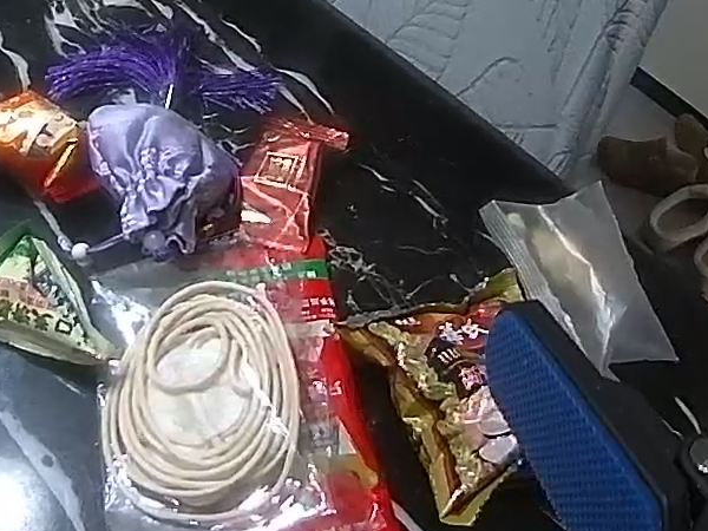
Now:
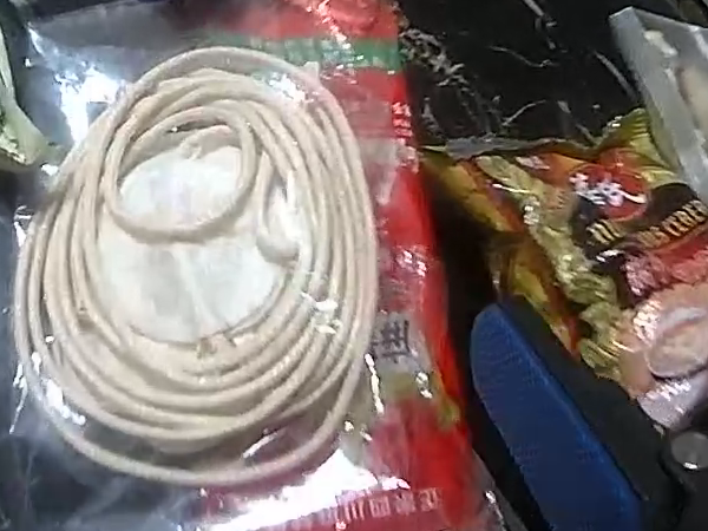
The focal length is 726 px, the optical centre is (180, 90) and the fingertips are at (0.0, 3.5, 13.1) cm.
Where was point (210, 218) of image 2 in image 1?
[207, 377]
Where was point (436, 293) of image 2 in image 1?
[352, 405]
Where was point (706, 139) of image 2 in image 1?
[550, 281]
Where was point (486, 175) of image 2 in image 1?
[374, 334]
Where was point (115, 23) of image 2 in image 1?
[143, 273]
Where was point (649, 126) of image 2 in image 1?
[516, 279]
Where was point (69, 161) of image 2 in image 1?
[125, 356]
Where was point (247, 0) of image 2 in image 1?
[221, 250]
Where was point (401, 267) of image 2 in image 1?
[327, 393]
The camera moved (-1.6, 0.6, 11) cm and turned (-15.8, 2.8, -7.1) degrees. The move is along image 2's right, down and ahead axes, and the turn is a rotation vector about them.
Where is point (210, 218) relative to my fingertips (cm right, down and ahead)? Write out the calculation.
Match in image 1: (207, 377)
Lens distortion: large, but it has little effect on this depth
Without the rotation = (207, 377) rotated by (15.8, -2.8, 7.1) degrees = (149, 163)
Shift in x = 149 − 210 = -61 px
Pixels from centre = 149 − 180 = -31 px
Depth = (focal length × move right − pixels from centre × move ahead) ÷ shift = (726 × (-1.6) − (-31) × 11) ÷ (-61) = (-1161.6 − (-341)) ÷ (-61) = -820.6 ÷ (-61) = 13.5 cm
Right of the camera = (x − centre x) × depth ÷ focal length = (210 − 180) × 13.5 ÷ 726 = 0.6 cm
Down from the camera = (y − centre y) × depth ÷ focal length = (218 − 90) × 13.5 ÷ 726 = 2.4 cm
From the fingertips = (right, down, depth) − fingertips = (0.6, 2.4, 13.5) − (0.0, 3.5, 13.1) = (0.6, -1.1, 0.4) cm
Between the fingers? maybe
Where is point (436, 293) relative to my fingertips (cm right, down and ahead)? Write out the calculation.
Match in image 1: (352, 405)
Lens distortion: large, but it has little effect on this depth
Without the rotation = (352, 405) rotated by (15.8, -2.8, 7.1) degrees = (278, 201)
Shift in x = 278 − 436 = -158 px
Pixels from centre = 278 − 180 = 98 px
Depth = (focal length × move right − pixels from centre × move ahead) ÷ shift = (726 × (-1.6) − 98 × 11) ÷ (-158) = (-1161.6 − 1078) ÷ (-158) = -2239.6 ÷ (-158) = 14.2 cm
Right of the camera ≈ 5.4 cm
Down from the camera ≈ 4.3 cm
From the fingertips = (right, down, depth) − fingertips = (5.4, 4.3, 14.2) − (0.0, 3.5, 13.1) = (5.4, 0.8, 1.1) cm
Between the fingers? no
